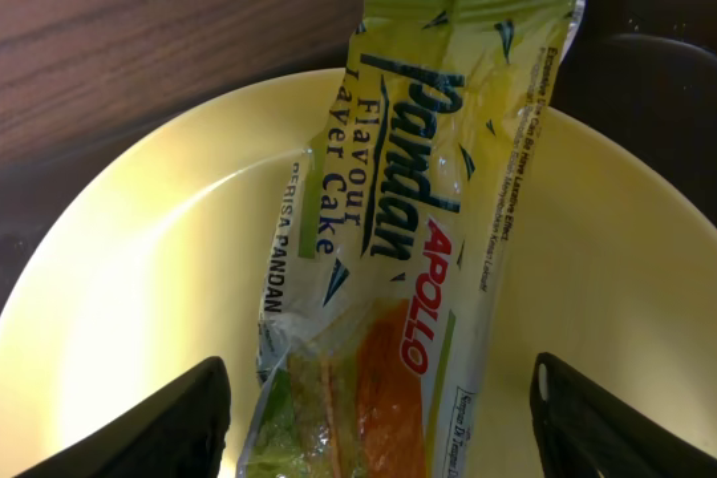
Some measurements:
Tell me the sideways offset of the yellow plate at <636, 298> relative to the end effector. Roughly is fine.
0.06 m to the right
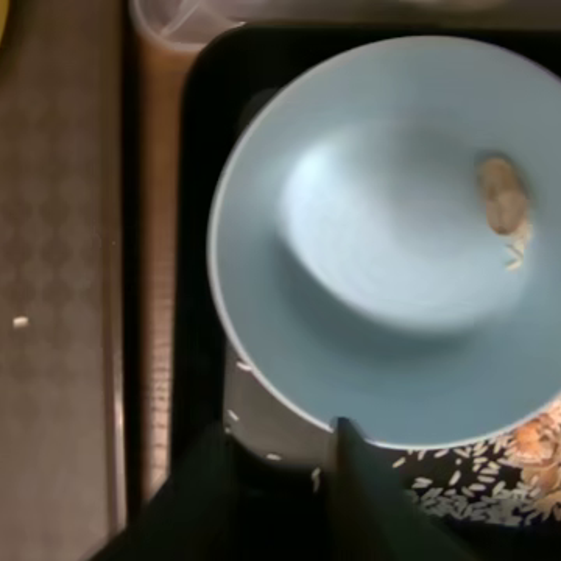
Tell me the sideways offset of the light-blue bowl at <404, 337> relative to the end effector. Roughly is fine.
0.05 m to the right
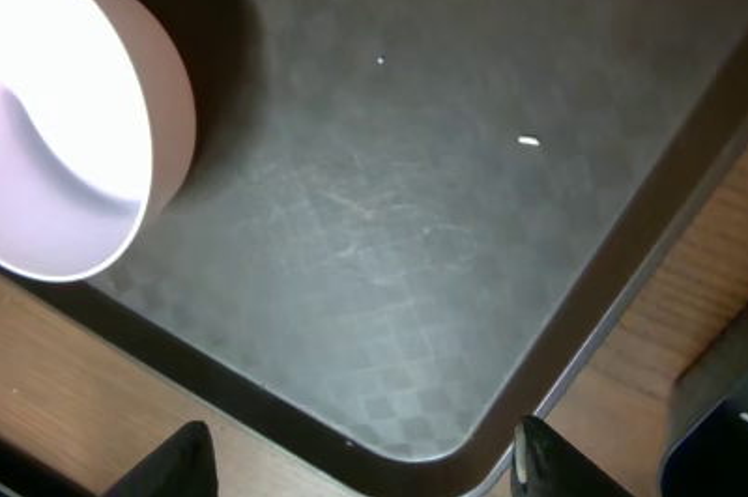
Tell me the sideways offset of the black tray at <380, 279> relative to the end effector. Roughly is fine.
0.01 m to the right
